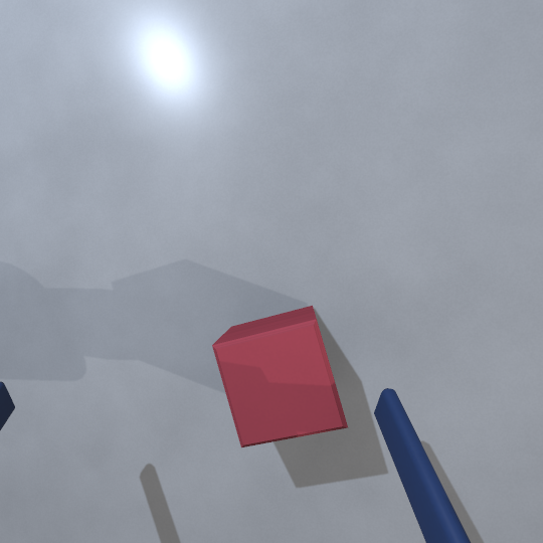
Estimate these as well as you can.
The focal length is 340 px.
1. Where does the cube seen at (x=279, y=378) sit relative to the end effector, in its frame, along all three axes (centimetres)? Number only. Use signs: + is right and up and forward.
[2.5, 0.3, 0.4]
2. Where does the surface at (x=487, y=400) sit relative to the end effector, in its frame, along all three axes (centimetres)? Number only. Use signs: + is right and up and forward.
[10.5, -2.0, 1.5]
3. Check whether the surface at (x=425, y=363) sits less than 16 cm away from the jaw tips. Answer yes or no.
Yes
